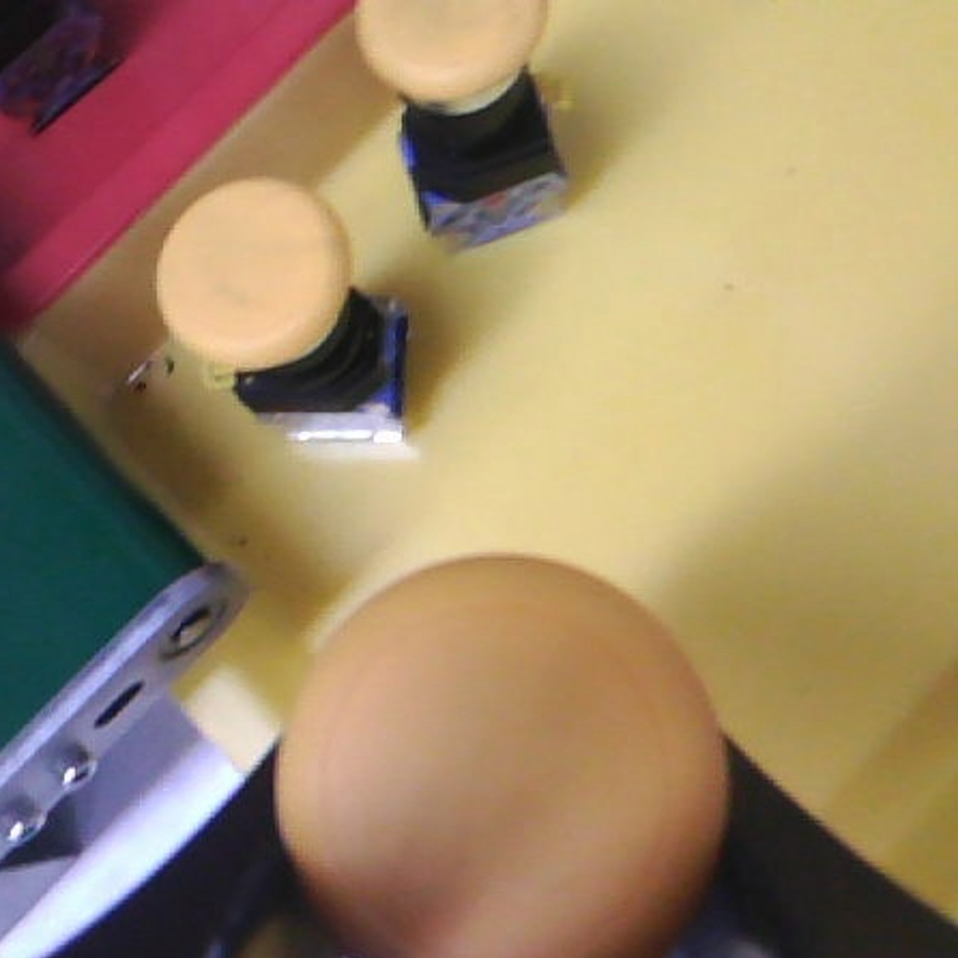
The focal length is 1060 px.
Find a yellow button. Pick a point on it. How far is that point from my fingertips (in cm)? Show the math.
Where the fingertips would meet: at (510, 781), depth ≈ 11.7 cm
Yellow button: at (254, 269), depth ≈ 20.4 cm
Forward = object depth - fingertip depth = 20.4 - 11.7 = 8.7 cm
Right of the fingertips ≈ -4.7 cm
Down from the fingertips ≈ -7.4 cm
Total distance = √(forward² + right² + down²) = √(8.7² + (-4.7)² + (-7.4)²) = 12.4 cm
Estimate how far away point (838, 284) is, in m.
0.265
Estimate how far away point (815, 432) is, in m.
0.258
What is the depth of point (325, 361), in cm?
23.0
